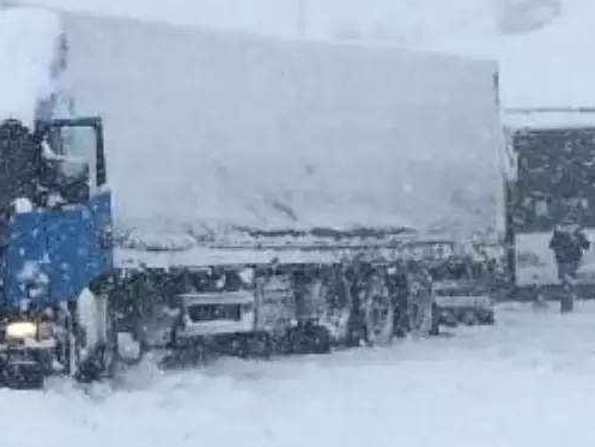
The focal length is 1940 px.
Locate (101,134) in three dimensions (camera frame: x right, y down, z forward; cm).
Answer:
(-173, -78, 1713)

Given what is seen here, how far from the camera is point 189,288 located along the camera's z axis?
776 inches

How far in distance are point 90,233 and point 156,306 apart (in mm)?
2310

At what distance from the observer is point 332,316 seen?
22.2m

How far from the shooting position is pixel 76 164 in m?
16.5

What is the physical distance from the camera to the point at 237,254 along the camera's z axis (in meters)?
20.2

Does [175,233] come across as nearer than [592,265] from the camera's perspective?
Yes

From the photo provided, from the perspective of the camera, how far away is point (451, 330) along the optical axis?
26.4 m

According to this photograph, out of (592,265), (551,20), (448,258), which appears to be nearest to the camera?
(448,258)

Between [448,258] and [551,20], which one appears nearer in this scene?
[448,258]

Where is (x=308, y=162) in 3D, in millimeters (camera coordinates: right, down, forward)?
(121, -683, 21709)

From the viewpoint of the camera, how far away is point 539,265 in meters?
29.1

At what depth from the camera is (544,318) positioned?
28.3 meters

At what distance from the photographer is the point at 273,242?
20867 mm

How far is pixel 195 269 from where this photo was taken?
63.7 feet

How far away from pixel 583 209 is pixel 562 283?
127 centimetres

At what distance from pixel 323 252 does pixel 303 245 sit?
444 mm

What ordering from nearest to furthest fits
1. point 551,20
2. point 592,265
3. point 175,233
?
point 175,233, point 592,265, point 551,20

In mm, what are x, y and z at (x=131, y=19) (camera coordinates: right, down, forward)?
(-1606, -1964, 18780)

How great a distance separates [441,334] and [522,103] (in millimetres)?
37045

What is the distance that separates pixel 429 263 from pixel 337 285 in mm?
2261

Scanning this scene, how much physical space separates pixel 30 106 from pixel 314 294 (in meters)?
6.11

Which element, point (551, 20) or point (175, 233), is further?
point (551, 20)
